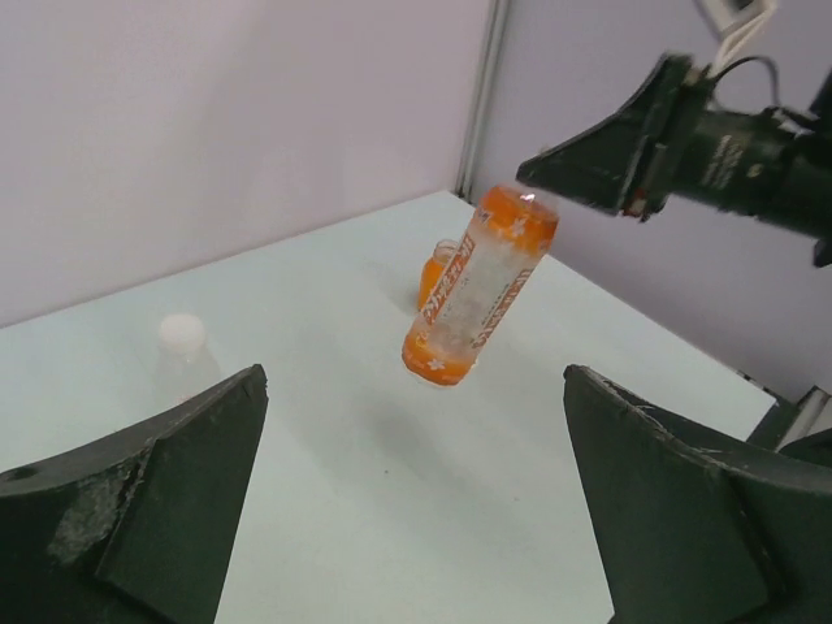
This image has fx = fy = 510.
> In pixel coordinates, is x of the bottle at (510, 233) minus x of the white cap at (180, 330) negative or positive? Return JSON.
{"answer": "positive"}
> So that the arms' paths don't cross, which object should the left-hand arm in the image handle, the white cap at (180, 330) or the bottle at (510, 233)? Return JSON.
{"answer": "the white cap"}
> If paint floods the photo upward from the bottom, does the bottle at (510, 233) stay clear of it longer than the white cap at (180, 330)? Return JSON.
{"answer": "yes"}
